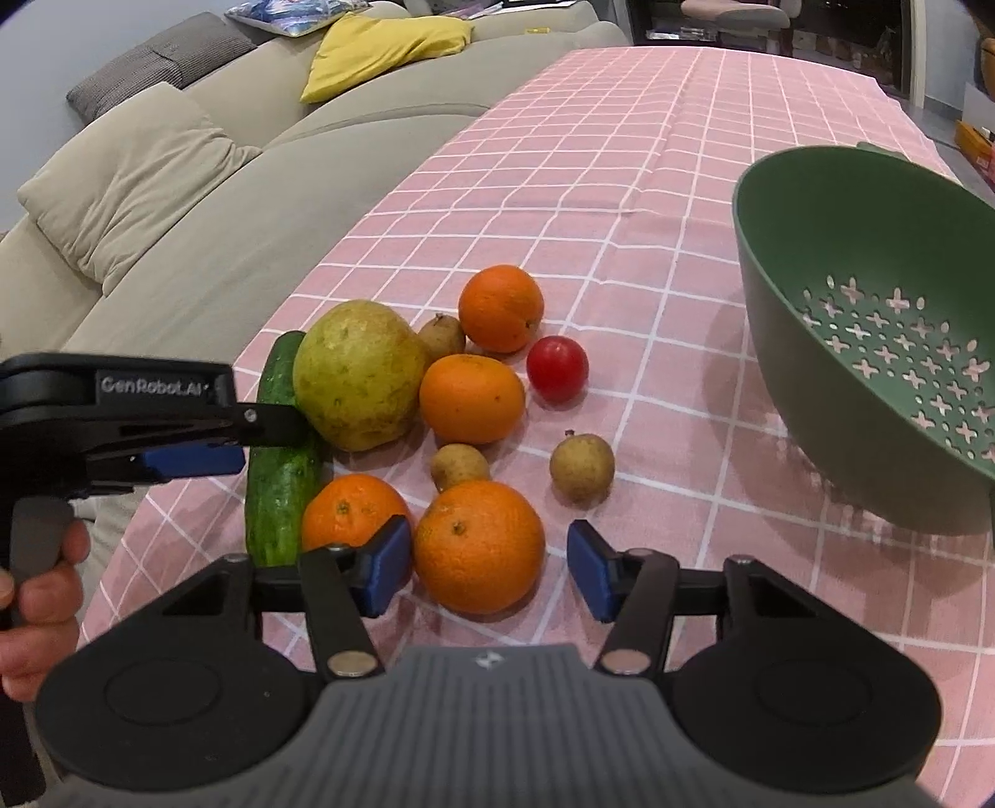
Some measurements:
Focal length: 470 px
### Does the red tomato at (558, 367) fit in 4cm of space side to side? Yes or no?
yes

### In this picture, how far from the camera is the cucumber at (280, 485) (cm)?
about 18.6cm

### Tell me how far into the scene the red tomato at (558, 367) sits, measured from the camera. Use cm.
about 19.6cm

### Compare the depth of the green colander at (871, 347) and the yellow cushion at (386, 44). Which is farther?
the yellow cushion

